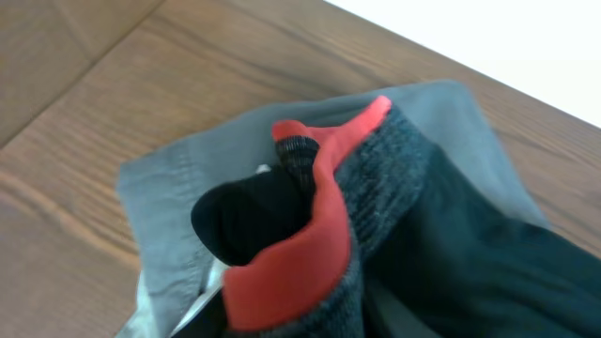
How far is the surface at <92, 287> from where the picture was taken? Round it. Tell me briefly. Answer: The surface at <92, 287> appears at a camera distance of 22cm.
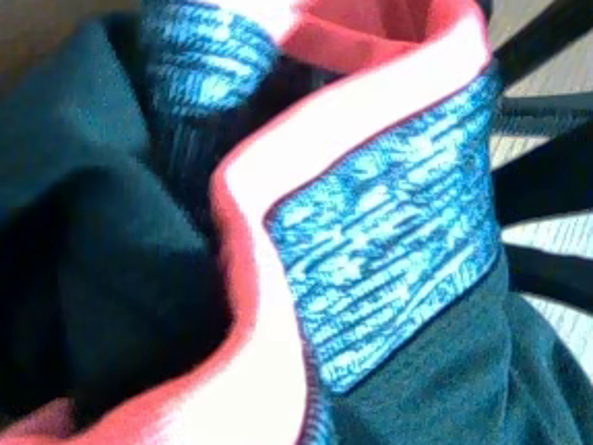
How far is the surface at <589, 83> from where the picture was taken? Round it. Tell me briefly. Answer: The surface at <589, 83> appears at a camera distance of 30cm.
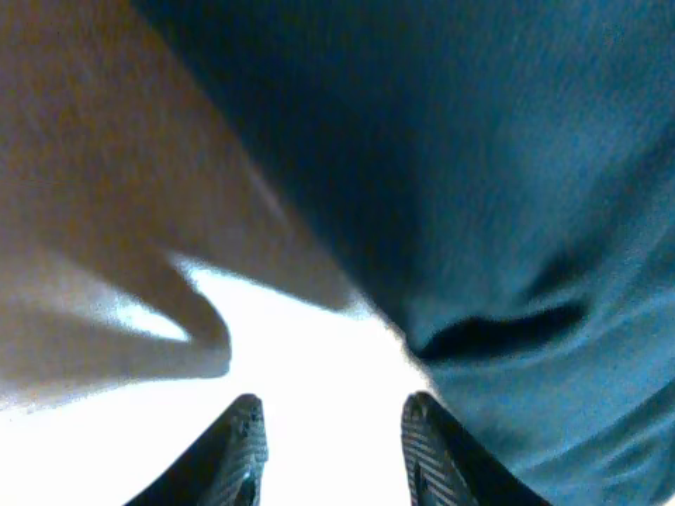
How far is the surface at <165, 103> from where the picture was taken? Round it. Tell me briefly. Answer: The surface at <165, 103> appears at a camera distance of 8cm.
